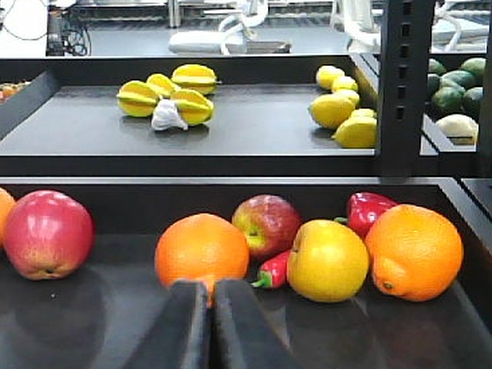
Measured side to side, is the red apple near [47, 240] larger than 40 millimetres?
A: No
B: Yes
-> B
